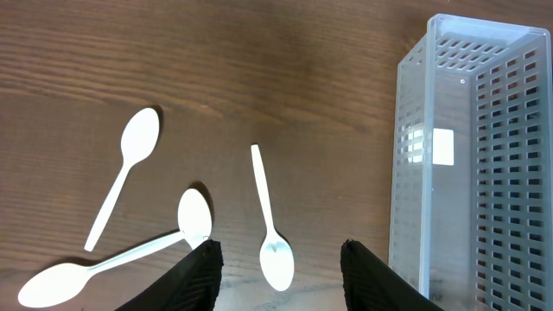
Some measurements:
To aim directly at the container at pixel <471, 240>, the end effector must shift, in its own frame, down.
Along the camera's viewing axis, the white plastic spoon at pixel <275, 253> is 31.9cm out.
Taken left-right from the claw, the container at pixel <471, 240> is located 23.7cm right.
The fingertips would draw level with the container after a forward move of 19.1cm.
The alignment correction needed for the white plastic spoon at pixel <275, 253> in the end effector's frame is 0.3cm left and 16.8cm down.
